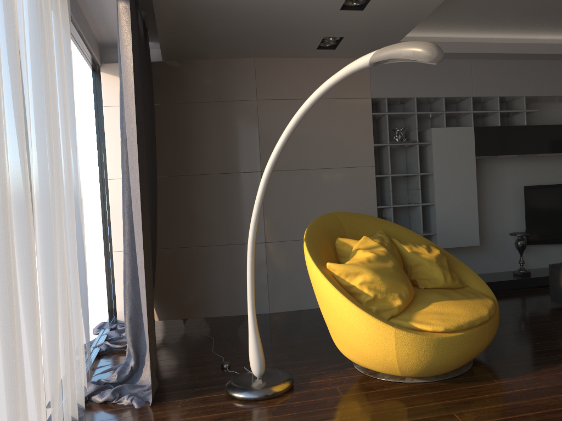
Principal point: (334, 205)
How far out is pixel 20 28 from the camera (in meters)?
2.05

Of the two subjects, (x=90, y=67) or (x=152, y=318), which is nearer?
(x=152, y=318)

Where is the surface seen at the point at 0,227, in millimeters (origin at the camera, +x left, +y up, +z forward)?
(1113, -72, 1612)

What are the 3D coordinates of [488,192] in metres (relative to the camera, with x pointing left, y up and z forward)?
(-1.81, 0.16, 5.65)

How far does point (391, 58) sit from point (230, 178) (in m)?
2.91

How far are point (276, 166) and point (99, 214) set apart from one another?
1.65 m

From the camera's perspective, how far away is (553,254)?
585 cm

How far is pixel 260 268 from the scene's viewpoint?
15.5ft

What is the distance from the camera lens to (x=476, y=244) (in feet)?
17.1

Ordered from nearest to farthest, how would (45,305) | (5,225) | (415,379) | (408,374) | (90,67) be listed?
(5,225) → (45,305) → (408,374) → (415,379) → (90,67)

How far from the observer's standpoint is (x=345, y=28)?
400 centimetres

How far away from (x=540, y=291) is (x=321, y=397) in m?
3.25

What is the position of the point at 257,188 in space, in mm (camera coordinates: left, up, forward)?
(745, 170, 4704)

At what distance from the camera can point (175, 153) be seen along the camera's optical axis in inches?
183

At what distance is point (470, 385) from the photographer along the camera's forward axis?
2.77m

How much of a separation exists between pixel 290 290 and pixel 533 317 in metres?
2.23

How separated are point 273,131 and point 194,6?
156 centimetres

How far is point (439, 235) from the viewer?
5111 millimetres

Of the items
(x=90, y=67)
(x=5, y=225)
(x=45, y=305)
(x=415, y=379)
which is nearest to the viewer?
(x=5, y=225)

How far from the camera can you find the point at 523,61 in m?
5.30

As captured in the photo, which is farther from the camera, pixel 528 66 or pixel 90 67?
pixel 528 66

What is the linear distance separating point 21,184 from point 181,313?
3.08m

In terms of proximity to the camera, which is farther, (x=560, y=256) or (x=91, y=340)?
(x=560, y=256)
